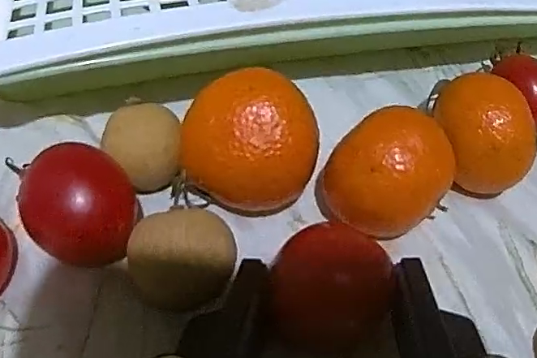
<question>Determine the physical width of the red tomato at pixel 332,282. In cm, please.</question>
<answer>2.8 centimetres</answer>
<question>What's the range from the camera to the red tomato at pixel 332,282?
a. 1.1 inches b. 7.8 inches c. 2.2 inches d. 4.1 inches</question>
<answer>d</answer>
